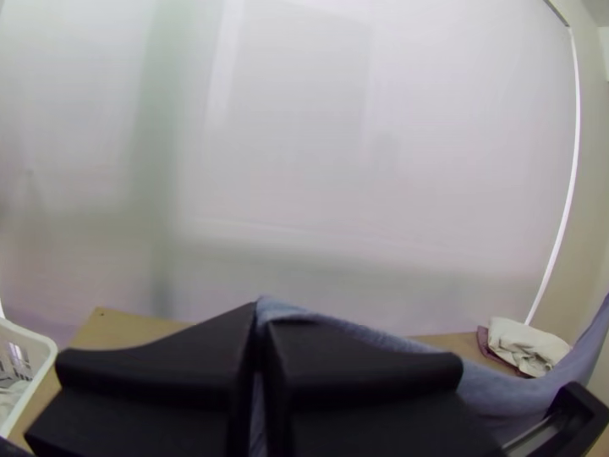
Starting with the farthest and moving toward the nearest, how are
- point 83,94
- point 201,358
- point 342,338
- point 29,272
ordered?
1. point 29,272
2. point 83,94
3. point 342,338
4. point 201,358

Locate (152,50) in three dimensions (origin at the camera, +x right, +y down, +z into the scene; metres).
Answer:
(-0.274, -0.347, 0.426)

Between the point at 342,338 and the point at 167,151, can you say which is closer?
the point at 342,338

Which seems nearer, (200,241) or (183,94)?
(183,94)

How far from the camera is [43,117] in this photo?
0.393 meters

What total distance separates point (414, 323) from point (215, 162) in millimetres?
665

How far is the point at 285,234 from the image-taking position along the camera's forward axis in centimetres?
60.6

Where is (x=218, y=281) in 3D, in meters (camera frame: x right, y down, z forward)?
(-0.184, 0.115, 0.606)

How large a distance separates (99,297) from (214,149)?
1.443ft

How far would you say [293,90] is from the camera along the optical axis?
1.702 ft

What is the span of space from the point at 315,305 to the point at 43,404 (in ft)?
1.944

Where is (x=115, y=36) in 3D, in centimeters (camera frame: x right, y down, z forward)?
(-35.1, -38.8, 39.2)

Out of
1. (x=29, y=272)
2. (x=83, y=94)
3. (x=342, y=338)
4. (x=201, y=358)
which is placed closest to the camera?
(x=201, y=358)

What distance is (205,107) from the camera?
49.3 cm

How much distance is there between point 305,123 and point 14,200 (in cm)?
68.7

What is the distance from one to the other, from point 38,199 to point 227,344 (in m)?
0.685

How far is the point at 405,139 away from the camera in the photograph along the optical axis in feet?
1.959

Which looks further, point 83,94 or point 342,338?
point 83,94

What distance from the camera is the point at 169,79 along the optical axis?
1.497ft

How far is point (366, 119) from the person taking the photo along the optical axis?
566 millimetres

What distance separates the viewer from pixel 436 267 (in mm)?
722

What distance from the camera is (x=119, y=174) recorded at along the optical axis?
0.486 meters

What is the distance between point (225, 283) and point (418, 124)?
55.5cm
